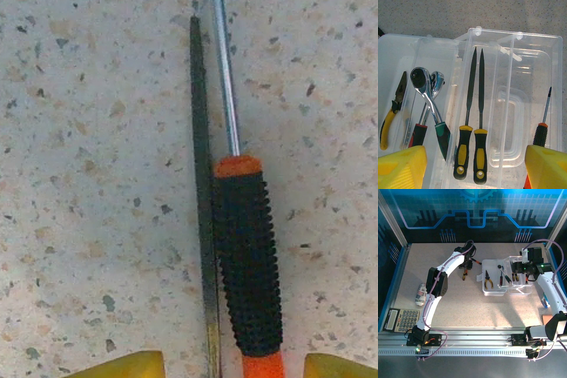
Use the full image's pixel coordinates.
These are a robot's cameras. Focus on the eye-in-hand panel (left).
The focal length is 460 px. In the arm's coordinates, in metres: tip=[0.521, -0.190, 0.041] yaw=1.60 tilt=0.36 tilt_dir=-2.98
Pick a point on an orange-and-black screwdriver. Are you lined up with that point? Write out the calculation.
Orange-and-black screwdriver: at (248, 270)
Where the gripper would land: (236, 346)
Gap right in the image ≈ 0.003 m
Gap up in the image ≈ 0.019 m
Image right, in the arm's axes = (cos(yaw), sin(yaw)) = (cos(1.60), sin(1.60)) = (-0.029, 1.000)
Image up, in the arm's axes = (-sin(yaw), cos(yaw)) = (-1.000, -0.029)
Move = gap right · image right + gap up · image up = 0.003 · (-0.029, 1.000) + 0.019 · (-1.000, -0.029) = (-0.019, 0.002) m
Goal = tip + move = (0.521, -0.190) + (-0.019, 0.002) = (0.502, -0.188) m
Length of the move = √((-0.019)² + 0.002²) = 0.019 m
Lined up (within 0.02 m)? 0.019 < 0.02, so yes
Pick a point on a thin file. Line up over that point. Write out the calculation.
Thin file: at (200, 163)
Where the gripper would land: (236, 346)
Gap right in the image ≈ -0.010 m
Gap up in the image ≈ 0.043 m
Image right, in the arm's axes = (cos(yaw), sin(yaw)) = (cos(1.60), sin(1.60)) = (-0.029, 1.000)
Image up, in the arm's axes = (-sin(yaw), cos(yaw)) = (-1.000, -0.029)
Move = gap right · image right + gap up · image up = -0.010 · (-0.029, 1.000) + 0.043 · (-1.000, -0.029) = (-0.043, -0.011) m
Goal = tip + move = (0.521, -0.190) + (-0.043, -0.011) = (0.478, -0.201) m
Length of the move = √((-0.043)² + (-0.011)²) = 0.044 m
Lined up to begin with (within 0.02 m)? 0.044 ≥ 0.02, so no
